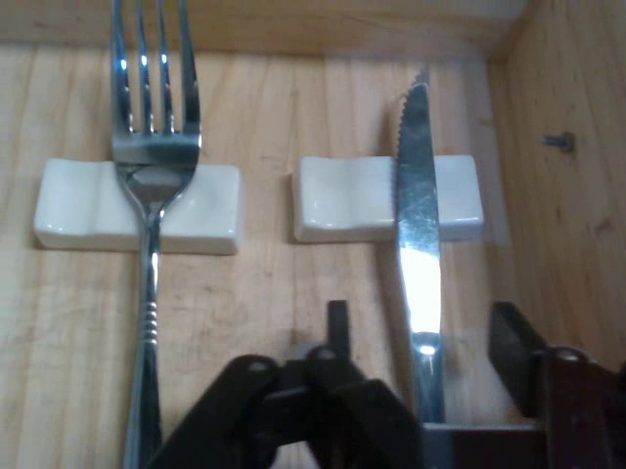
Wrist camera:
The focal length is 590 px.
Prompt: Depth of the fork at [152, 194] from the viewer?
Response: 8.8 inches

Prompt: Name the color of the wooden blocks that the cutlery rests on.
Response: They're glossy white and look ceramic, not wooden.

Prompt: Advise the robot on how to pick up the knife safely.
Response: Grip it firmly by the smooth handle and keep the serrated edge from touching anything.

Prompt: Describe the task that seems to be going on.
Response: Picking up or placing cutlery on rests.

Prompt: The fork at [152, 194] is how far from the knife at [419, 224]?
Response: 4.1 inches

